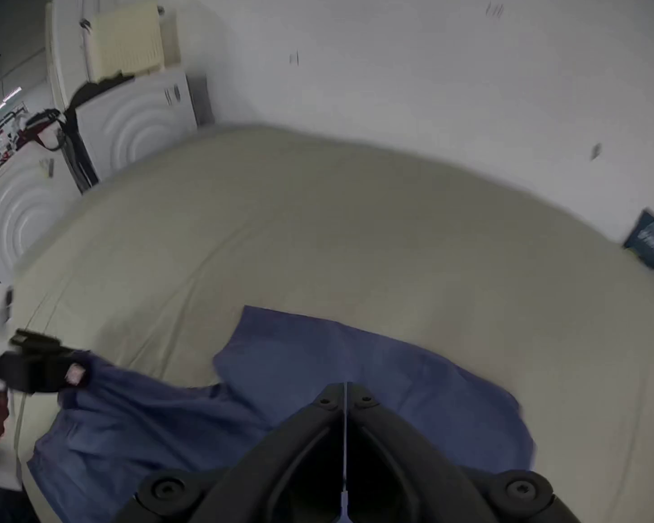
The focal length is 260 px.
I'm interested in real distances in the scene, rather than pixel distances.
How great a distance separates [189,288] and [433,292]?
32.4 cm

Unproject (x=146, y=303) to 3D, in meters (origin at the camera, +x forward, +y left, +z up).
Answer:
(0.304, 0.258, -0.055)

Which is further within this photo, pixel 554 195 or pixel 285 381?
pixel 554 195

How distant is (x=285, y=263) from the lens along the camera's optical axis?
1.133ft

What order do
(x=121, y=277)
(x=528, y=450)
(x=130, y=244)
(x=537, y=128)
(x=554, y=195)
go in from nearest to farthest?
(x=528, y=450), (x=121, y=277), (x=130, y=244), (x=537, y=128), (x=554, y=195)

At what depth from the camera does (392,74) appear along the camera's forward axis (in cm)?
60.0

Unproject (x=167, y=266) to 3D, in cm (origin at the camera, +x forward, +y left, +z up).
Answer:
(35.2, 24.9, -0.5)

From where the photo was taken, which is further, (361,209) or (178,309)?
(361,209)

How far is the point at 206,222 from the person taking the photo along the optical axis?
0.430 metres

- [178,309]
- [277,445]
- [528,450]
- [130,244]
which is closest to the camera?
[277,445]

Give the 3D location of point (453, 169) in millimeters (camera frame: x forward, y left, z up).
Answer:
(595, -328, 248)

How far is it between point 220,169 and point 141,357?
0.504 metres

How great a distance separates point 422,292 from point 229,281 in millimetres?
249

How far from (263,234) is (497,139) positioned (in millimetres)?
639

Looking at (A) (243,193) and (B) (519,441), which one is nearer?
(B) (519,441)

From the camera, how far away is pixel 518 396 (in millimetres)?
191

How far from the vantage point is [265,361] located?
0.240m

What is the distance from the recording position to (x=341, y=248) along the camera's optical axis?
362mm

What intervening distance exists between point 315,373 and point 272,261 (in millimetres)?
174

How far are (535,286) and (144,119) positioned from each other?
144.0 cm

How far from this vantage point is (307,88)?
0.788 meters

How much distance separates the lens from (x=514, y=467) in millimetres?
138

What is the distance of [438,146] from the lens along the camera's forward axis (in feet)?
2.157
